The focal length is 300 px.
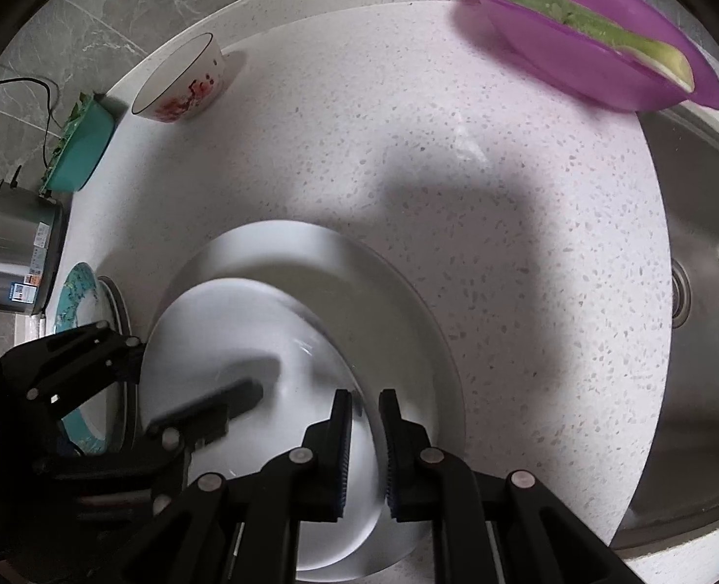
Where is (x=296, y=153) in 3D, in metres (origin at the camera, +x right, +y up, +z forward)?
(-0.040, 0.090, 0.177)

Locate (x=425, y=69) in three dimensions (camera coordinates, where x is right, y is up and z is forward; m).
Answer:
(0.045, 0.157, 0.163)

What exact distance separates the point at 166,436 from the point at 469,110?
0.738 feet

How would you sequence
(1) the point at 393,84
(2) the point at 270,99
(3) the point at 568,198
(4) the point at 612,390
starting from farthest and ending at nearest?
(2) the point at 270,99 → (1) the point at 393,84 → (3) the point at 568,198 → (4) the point at 612,390

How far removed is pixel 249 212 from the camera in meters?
0.179

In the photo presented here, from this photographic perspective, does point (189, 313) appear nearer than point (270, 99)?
Yes

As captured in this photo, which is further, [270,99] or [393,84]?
[270,99]

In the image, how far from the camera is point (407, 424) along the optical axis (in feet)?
0.292

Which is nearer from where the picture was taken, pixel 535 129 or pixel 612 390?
pixel 612 390

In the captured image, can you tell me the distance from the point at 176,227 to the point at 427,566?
289mm

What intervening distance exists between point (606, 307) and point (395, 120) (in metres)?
0.157

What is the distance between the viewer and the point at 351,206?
0.158 meters

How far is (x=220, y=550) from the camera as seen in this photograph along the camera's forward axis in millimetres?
45

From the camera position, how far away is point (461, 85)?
15.3 cm

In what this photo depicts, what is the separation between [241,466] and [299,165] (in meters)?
0.184

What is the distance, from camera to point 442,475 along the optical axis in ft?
0.209

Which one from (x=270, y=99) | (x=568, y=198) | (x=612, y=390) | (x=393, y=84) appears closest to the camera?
(x=612, y=390)

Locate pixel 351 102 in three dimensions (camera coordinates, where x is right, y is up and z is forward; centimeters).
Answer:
(-0.6, 12.9, 17.3)

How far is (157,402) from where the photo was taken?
13.3cm

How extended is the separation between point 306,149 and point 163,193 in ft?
0.491

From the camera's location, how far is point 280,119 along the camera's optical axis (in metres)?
0.188

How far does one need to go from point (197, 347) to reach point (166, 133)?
0.853 ft

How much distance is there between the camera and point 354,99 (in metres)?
0.173
